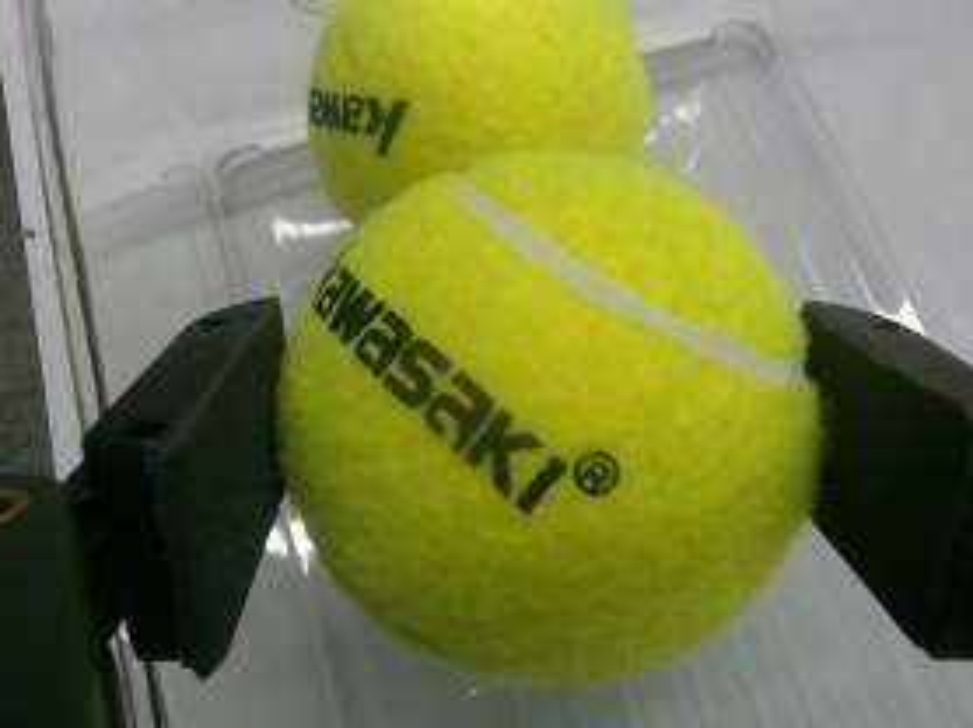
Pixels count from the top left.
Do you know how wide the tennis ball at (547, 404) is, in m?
0.068 m
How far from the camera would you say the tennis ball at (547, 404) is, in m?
0.082 m
